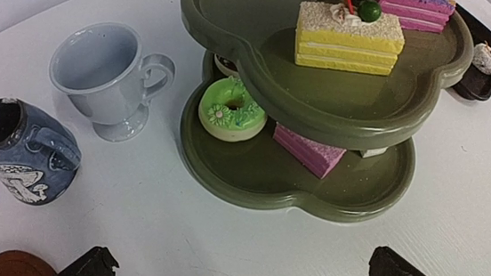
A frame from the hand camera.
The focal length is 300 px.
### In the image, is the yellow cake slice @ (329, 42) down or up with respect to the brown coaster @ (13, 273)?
Up

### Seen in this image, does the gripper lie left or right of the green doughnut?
Right

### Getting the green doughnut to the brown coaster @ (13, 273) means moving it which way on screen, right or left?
Left

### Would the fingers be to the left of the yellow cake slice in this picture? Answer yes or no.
Yes

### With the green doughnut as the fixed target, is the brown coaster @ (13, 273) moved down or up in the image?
Up

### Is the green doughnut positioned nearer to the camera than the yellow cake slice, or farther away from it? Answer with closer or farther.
Farther

